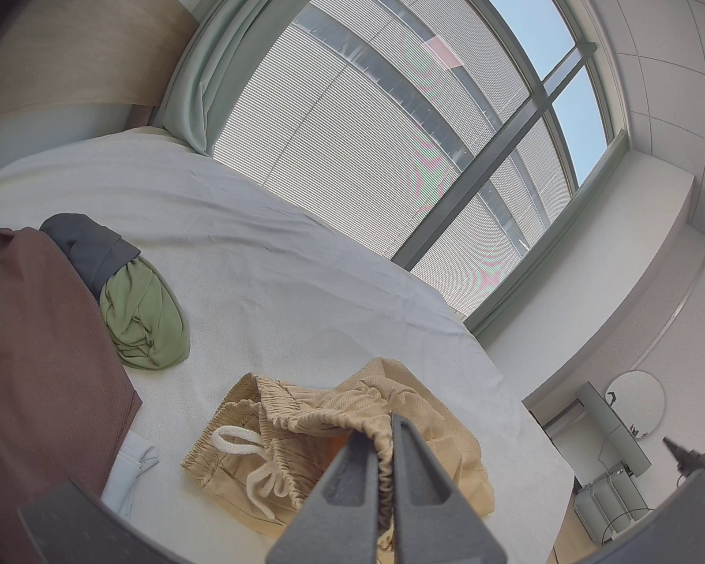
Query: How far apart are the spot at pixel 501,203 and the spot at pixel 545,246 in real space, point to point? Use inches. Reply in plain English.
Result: The 3D distance between the spot at pixel 501,203 and the spot at pixel 545,246 comes to 25.3 inches.
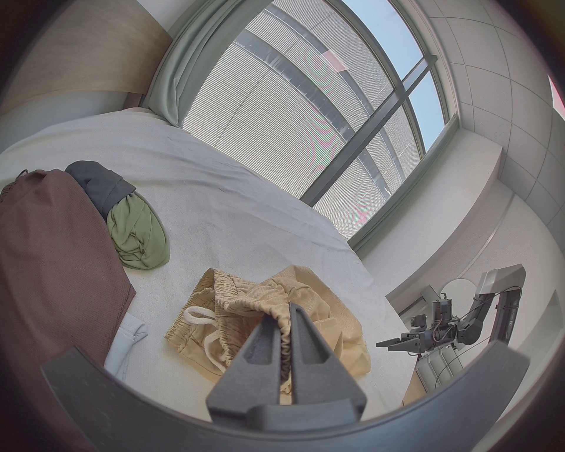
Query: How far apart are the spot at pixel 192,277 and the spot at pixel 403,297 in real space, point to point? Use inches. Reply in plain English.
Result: The 3D distance between the spot at pixel 192,277 and the spot at pixel 403,297 comes to 109.6 inches.
